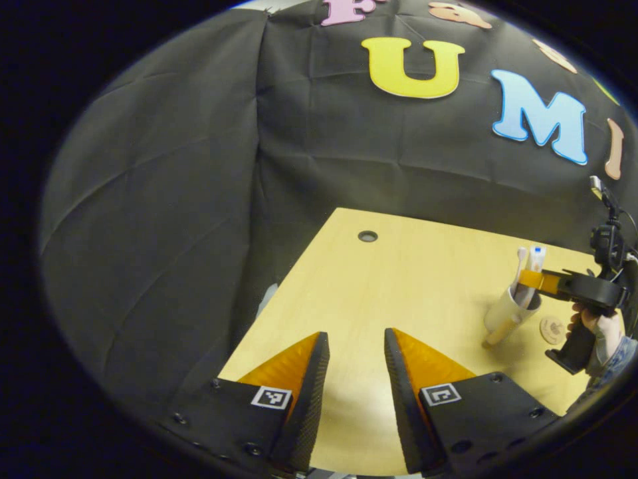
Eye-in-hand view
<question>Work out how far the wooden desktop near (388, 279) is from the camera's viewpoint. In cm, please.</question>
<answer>47.0</answer>
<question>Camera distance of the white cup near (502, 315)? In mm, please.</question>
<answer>257</answer>
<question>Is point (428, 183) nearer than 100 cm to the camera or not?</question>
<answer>yes</answer>
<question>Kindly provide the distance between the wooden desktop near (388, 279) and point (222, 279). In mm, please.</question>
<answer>686</answer>
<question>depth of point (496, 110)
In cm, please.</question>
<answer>36.9</answer>
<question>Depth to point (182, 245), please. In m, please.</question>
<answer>0.615</answer>
